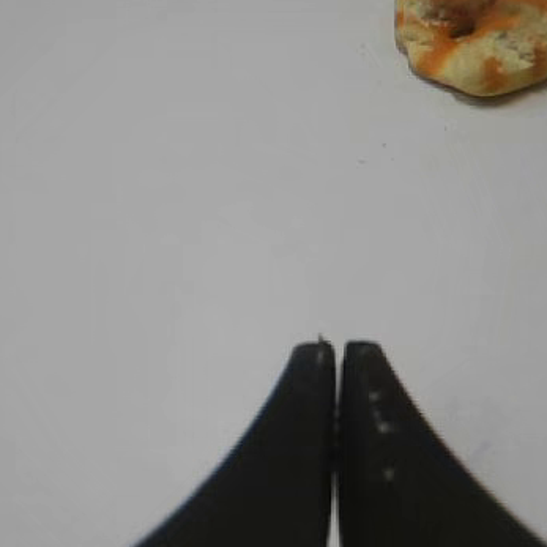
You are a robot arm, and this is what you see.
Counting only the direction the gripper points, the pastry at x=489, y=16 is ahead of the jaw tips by 317 mm.
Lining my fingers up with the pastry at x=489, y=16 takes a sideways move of 86 mm right.
